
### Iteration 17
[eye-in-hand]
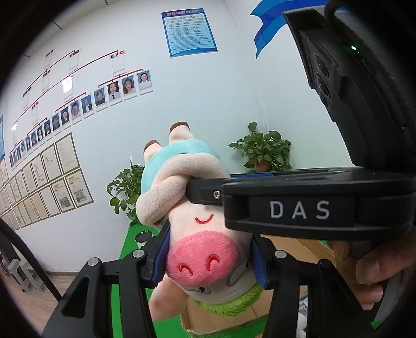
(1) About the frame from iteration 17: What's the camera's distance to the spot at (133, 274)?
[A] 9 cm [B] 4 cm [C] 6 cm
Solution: [C] 6 cm

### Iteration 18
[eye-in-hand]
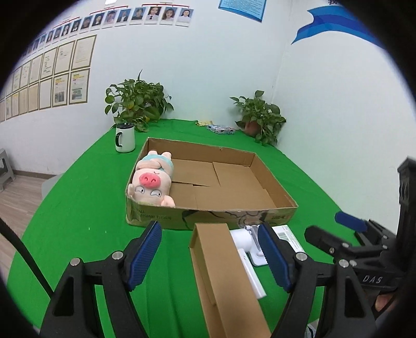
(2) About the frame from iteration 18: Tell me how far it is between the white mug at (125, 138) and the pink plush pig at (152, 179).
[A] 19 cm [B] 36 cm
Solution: [B] 36 cm
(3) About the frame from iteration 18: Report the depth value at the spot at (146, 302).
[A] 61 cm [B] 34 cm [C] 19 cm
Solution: [C] 19 cm
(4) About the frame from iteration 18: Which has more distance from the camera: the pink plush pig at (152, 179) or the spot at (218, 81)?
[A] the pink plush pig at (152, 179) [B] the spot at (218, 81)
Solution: [B] the spot at (218, 81)
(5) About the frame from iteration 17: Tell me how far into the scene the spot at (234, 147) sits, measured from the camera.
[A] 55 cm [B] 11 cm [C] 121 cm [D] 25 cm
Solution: [C] 121 cm
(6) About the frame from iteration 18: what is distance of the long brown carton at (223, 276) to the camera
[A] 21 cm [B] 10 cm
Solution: [A] 21 cm
